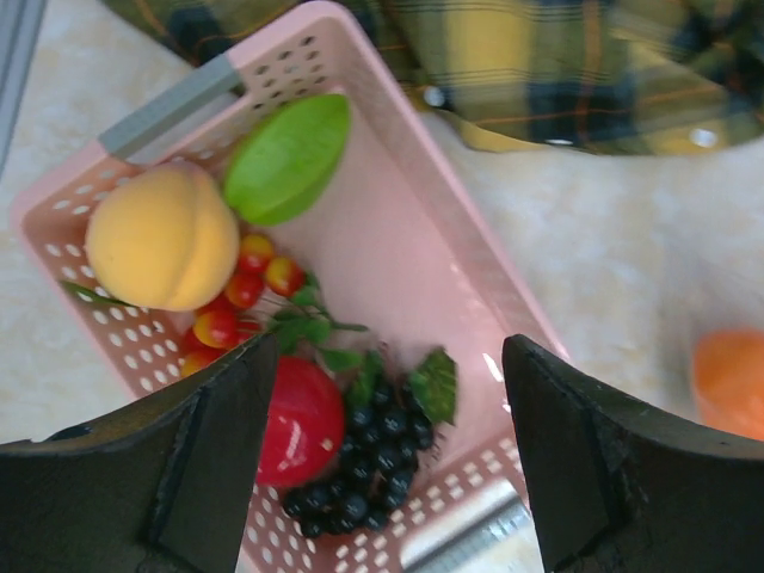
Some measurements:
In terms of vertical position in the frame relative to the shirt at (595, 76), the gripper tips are further down.
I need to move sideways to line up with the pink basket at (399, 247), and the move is 5 mm right.
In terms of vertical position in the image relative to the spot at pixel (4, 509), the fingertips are further up.
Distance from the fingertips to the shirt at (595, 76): 253 mm.
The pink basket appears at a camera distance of 325 mm.
